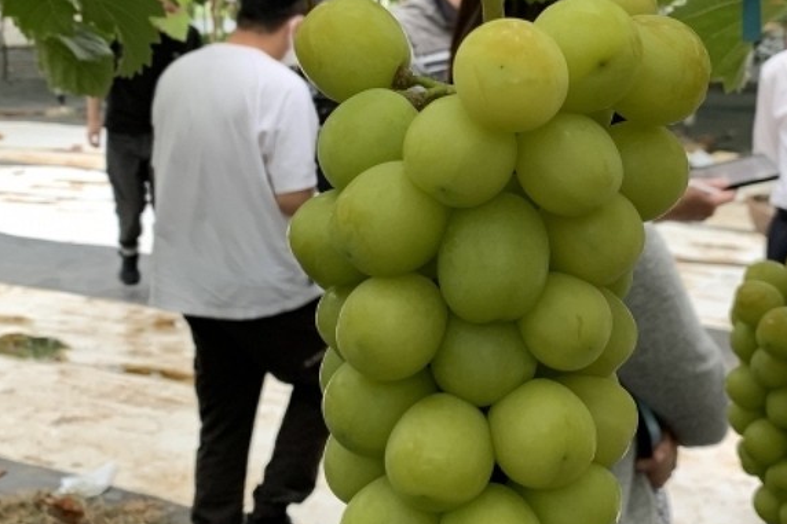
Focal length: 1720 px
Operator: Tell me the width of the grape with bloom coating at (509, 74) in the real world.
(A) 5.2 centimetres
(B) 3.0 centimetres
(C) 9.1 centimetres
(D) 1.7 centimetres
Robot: B
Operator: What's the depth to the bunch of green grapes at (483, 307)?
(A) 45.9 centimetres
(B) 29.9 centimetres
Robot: A
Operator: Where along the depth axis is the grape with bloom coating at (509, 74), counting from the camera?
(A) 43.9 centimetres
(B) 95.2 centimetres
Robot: A
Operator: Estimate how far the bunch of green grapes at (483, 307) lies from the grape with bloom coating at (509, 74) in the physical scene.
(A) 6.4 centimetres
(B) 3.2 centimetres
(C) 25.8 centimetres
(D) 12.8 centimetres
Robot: A
